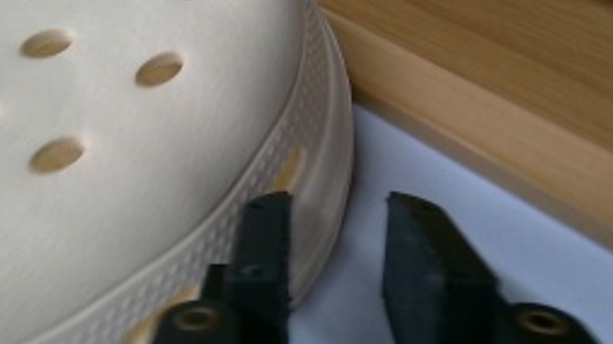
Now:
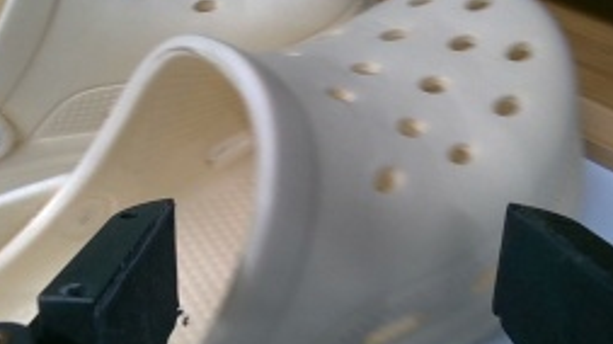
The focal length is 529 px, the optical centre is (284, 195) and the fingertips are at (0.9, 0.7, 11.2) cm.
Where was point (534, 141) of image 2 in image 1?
[183, 122]
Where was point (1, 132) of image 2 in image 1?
out of view
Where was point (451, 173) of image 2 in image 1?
[27, 189]
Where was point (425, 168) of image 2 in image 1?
out of view
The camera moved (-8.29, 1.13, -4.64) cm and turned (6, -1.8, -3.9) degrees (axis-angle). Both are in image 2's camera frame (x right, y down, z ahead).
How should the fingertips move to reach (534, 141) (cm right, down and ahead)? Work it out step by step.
Match in image 1: (183, 122)
Lens distortion: small
Without the rotation = (183, 122) rotated by (-6, 1.8, 3.9) degrees = (204, 172)
Shift in x = 204 - 534 = -330 px
Pixels from centre = 204 - 284 = -80 px
Depth = (focal length × move right - pixels from centre × move ahead) / shift = (529 × (-8.29) - (-80) × (-4.64)) / (-330) = (-4385.41 - 371.2) / (-330) = -4756.61 / (-330) = 14.4 cm
Right of the camera = (x - centre x) × depth / focal length = (534 - 284) × 14.4 / 529 = 6.8 cm
Down from the camera = (y - centre y) × depth / focal length = (141 - 195) × 14.4 / 529 = -1.5 cm
From the fingertips = (right, down, depth) - fingertips = (6.8, -1.5, 14.4) - (0.9, 0.7, 11.2) = (5.9, -2.2, 3.2) cm
Between the fingers? no
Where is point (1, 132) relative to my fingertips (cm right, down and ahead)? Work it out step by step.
Match in image 1: out of view, so can't triangulate
Estimated depth ≈ 19.4 cm
Right of the camera ≈ -10.5 cm
Down from the camera ≈ -2.4 cm
From the fingertips = (right, down, depth) - fingertips = (-10.5, -2.4, 19.4) - (0.9, 0.7, 11.2) = (-11.4, -3.1, 8.2) cm
Between the fingers? no
